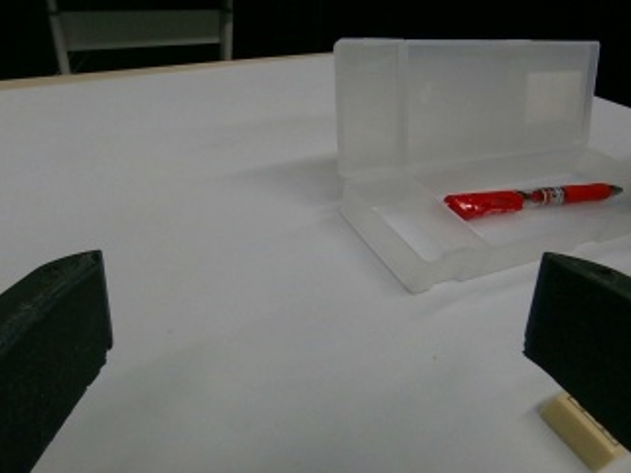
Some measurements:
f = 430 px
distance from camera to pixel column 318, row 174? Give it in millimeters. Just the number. 285
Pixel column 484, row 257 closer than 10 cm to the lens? No
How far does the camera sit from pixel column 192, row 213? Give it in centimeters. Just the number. 23.2
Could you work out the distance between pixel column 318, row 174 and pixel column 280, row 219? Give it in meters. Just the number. 0.060
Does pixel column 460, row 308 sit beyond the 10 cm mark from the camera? Yes
